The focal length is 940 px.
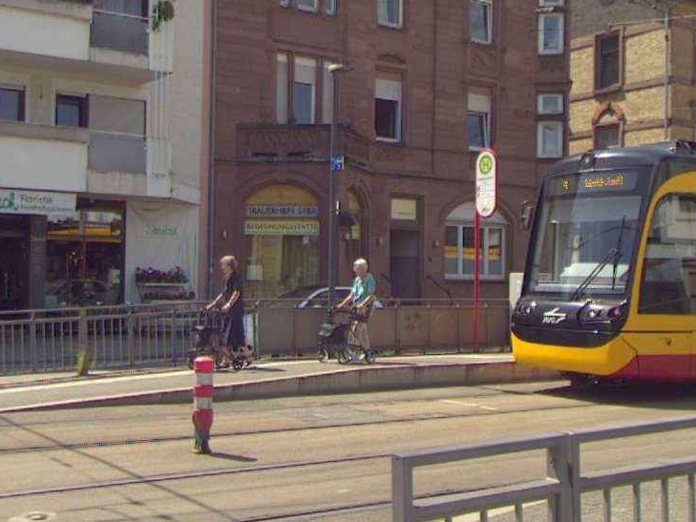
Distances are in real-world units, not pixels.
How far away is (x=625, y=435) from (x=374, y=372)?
4.68m

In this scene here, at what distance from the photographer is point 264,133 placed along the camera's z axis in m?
25.8

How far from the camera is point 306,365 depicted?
42.1 ft

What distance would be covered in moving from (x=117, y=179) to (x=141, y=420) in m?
13.2

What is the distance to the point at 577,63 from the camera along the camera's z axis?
40.4 m

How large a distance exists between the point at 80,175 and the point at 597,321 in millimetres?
13047

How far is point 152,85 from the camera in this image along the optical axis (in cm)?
2433

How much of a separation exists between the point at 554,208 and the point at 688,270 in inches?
81.5

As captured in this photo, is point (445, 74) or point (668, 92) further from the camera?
point (668, 92)

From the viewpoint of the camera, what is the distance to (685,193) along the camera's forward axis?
13.3 m

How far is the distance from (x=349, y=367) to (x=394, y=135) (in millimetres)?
17035

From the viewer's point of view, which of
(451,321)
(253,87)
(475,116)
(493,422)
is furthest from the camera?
(475,116)

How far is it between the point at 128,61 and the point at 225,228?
5345 millimetres

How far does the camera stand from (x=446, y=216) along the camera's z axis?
30763mm

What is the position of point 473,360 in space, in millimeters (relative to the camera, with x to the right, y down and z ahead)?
(1895, 1467, 14658)

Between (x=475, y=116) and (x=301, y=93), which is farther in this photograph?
(x=475, y=116)

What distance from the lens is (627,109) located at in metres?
38.4

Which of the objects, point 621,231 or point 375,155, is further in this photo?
point 375,155

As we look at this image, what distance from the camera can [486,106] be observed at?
31538 millimetres

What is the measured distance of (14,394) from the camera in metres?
10.8

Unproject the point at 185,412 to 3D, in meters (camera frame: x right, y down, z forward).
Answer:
(-1.80, 1.60, 10.20)

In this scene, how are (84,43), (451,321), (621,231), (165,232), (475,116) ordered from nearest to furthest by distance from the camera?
(621,231), (451,321), (84,43), (165,232), (475,116)

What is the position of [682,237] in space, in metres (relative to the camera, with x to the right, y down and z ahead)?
(4.59, -0.32, 13.46)
